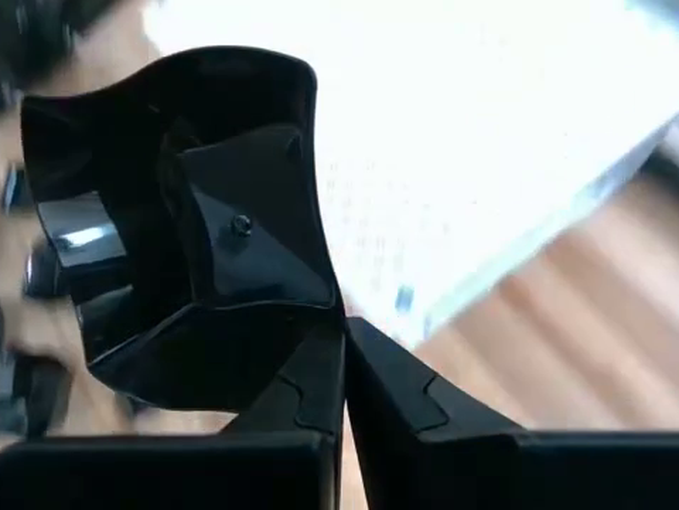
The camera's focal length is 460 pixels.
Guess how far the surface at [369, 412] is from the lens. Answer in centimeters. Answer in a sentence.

It's roughly 7.9 cm from the lens.

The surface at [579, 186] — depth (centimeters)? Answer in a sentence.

It's about 24.0 cm away.

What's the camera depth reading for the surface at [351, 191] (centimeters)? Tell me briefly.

Somewhere near 26.9 cm.

